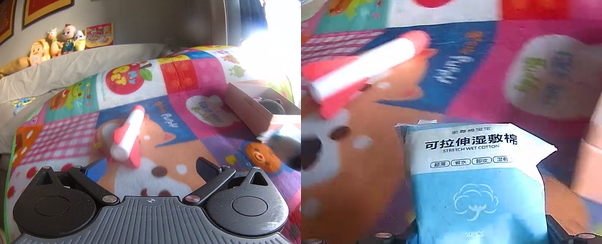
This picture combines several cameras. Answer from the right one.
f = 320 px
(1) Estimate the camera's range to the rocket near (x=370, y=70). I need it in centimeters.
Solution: The camera is 35cm from the rocket near (x=370, y=70).
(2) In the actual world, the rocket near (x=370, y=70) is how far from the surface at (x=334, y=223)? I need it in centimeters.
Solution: Approximately 19cm.
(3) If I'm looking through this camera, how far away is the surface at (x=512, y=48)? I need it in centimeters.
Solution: About 40cm.
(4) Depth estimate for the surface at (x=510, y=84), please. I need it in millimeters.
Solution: That's 341mm.
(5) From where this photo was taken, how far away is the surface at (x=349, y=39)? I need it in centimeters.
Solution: I'd estimate 52cm.
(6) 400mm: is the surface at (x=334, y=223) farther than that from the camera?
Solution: no
